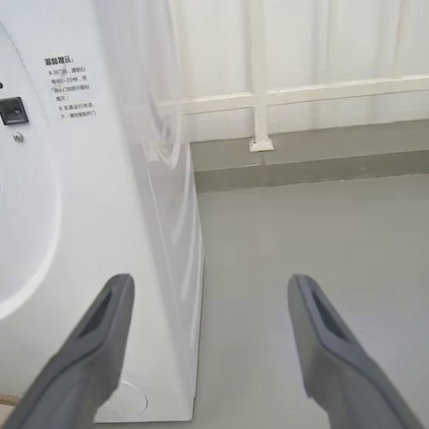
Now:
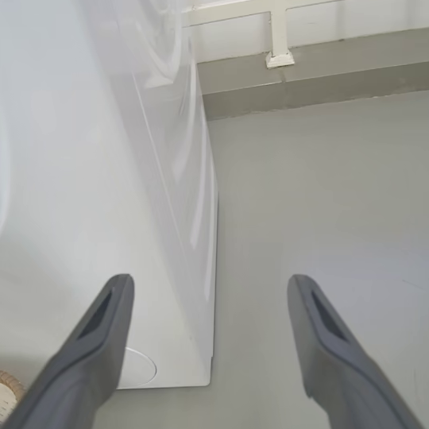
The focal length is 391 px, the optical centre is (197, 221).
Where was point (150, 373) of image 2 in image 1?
[141, 406]
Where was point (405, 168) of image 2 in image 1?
[364, 242]
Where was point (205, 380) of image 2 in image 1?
[189, 416]
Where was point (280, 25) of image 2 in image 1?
[262, 118]
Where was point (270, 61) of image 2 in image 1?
[252, 146]
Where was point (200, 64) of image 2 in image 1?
[193, 144]
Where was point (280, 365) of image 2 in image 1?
[251, 407]
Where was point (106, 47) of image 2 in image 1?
[134, 162]
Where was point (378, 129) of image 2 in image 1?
[343, 208]
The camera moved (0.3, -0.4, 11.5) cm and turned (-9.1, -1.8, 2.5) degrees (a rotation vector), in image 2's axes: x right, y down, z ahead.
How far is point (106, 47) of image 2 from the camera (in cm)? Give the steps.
Same point in image 1: (134, 162)
Lens distortion: small
Without the rotation = (134, 162) rotated by (9.1, 1.8, -2.5) degrees = (140, 100)
Parallax in y = 100 − 47 = 53 px
Pixels from centre = 100 − 221 = -121 px
Depth = (focal length × move down − pixels from centre × move ahead) / parallax = (391 × (-0.4) − (-121) × 11.5) / 53 = (-156.4 − (-1391.5)) / 53 = 1235.1 / 53 = 23.3 cm
